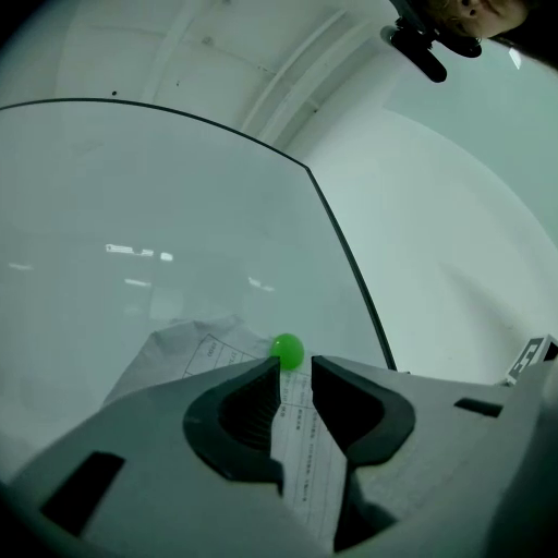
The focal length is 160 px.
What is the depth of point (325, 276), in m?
0.22
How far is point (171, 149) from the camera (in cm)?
17.4
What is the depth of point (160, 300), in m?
0.10
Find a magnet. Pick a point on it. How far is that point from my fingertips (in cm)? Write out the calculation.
Where the fingertips would meet: pixel (307, 353), depth ≈ 11.0 cm
Magnet: pixel (289, 349), depth ≈ 12.6 cm
Ahead = object depth − fingertip depth = 12.6 − 11.0 = 1.6 cm
Right of the fingertips ≈ -1.3 cm
Down from the fingertips ≈ 0.4 cm
Total distance = √(ahead² + right² + down²) = √(1.6² + (-1.3)² + 0.4²) = 2.1 cm
